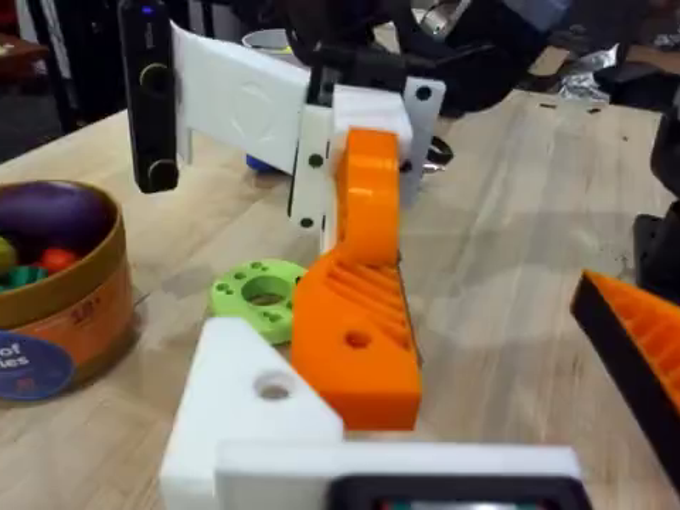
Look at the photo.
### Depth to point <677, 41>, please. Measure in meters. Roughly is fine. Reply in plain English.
Relative to the camera, point <677, 41> sits at a depth of 1.72 meters.

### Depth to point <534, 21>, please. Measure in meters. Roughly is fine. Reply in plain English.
Relative to the camera, point <534, 21> sits at a depth of 0.33 meters.

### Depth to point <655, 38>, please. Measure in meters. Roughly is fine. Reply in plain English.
Relative to the camera, point <655, 38> sits at a depth of 1.73 meters.

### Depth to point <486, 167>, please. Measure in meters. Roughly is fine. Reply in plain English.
Relative to the camera, point <486, 167> sits at a depth of 0.65 meters.

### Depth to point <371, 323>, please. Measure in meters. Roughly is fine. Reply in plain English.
Relative to the camera, point <371, 323> sits at a depth of 0.16 meters.

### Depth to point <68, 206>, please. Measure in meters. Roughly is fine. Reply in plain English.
Relative to the camera, point <68, 206> sits at a depth of 0.36 meters.

